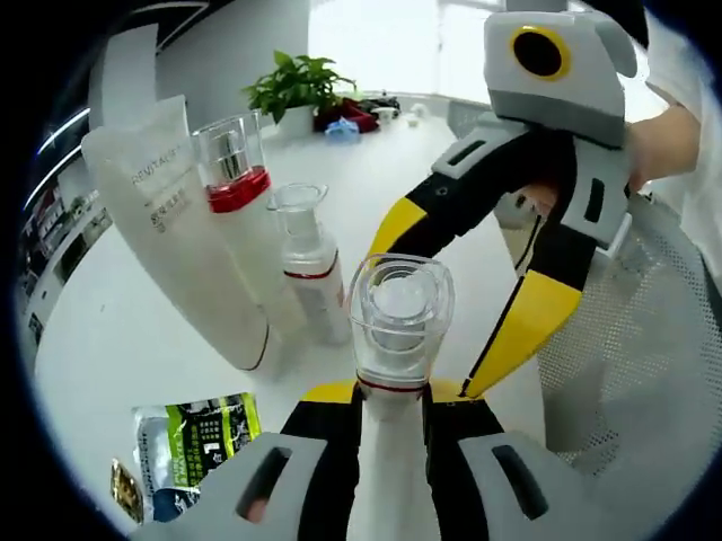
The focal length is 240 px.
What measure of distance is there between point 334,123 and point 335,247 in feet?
2.246

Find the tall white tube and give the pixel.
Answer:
(169, 225)

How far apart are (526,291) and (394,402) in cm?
6.9

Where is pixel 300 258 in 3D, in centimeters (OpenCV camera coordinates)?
(-4.2, -0.9, 11.4)

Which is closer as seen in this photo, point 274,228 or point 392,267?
point 392,267

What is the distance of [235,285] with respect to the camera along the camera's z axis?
0.357 ft

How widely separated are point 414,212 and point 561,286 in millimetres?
70

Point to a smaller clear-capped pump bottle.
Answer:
(307, 265)

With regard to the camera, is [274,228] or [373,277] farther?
[274,228]

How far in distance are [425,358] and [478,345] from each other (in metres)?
0.125

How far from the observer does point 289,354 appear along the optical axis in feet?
0.567

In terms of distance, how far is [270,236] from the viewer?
0.417ft

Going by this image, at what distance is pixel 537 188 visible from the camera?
0.397ft

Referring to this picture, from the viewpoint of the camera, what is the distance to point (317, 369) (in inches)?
6.56

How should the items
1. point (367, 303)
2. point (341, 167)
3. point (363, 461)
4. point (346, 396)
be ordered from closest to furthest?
point (367, 303), point (346, 396), point (363, 461), point (341, 167)

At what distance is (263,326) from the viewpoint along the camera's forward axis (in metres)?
0.138

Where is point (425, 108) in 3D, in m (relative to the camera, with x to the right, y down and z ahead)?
(0.279, -1.134, 1.296)

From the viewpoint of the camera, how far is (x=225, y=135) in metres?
0.085

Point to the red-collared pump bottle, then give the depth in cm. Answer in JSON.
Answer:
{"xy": [243, 214], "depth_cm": 10.5}

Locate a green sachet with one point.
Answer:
(203, 434)

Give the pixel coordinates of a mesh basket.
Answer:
[632,338]

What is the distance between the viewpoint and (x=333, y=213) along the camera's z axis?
0.324 meters

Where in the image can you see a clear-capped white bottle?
(397, 321)
